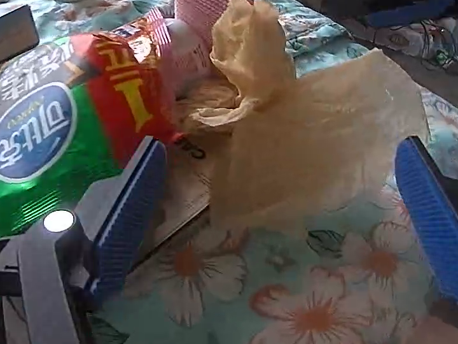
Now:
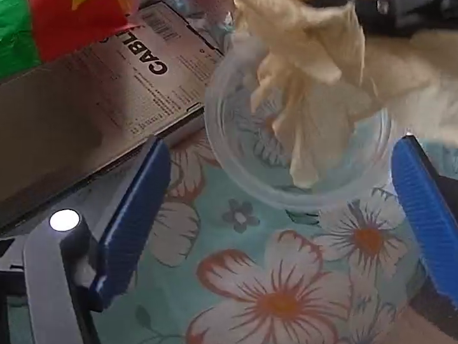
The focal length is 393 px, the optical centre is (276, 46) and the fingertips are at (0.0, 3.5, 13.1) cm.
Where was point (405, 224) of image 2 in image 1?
[414, 243]
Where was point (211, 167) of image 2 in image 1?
[253, 225]
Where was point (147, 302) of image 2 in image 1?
[215, 329]
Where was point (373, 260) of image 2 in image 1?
[388, 280]
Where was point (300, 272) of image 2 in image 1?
[329, 294]
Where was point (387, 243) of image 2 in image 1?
[399, 265]
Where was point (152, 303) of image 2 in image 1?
[219, 329]
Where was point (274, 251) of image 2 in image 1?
[307, 282]
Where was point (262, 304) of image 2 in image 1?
[301, 320]
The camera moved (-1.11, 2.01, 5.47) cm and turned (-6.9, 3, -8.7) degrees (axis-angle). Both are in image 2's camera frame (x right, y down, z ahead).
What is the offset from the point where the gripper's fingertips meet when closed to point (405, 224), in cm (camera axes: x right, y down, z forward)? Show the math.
Same point in image 1: (414, 243)
Lens distortion: significant, but it mostly cancels in the depth
Corrected for the turn = (414, 243) rotated by (6.9, -3, 8.7) degrees = (359, 200)
Shift in x = 359 - 405 = -46 px
Pixels from centre = 359 - 276 = 83 px
Depth = (focal length * move right - pixels from centre * move ahead) / shift = (393 * (-1.11) - 83 * 5.47) / (-46) = (-436.23 - 454.01) / (-46) = -890.24 / (-46) = 19.4 cm
Right of the camera: about 7.2 cm
Down from the camera: about 9.9 cm
From the fingertips = (right, down, depth) - fingertips = (7.2, 9.9, 19.4) - (0.0, 3.5, 13.1) = (7.2, 6.4, 6.3) cm
Would the fingertips close on that exact spot? no
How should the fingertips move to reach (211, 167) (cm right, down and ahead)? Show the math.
Same point in image 1: (253, 225)
Lens distortion: too large to triangulate
Estimated depth: about 19.2 cm
Right of the camera: about -3.3 cm
Down from the camera: about 6.1 cm
From the fingertips = (right, down, depth) - fingertips = (-3.3, 6.1, 19.2) - (0.0, 3.5, 13.1) = (-3.3, 2.6, 6.1) cm
Would the fingertips close on that exact spot? no
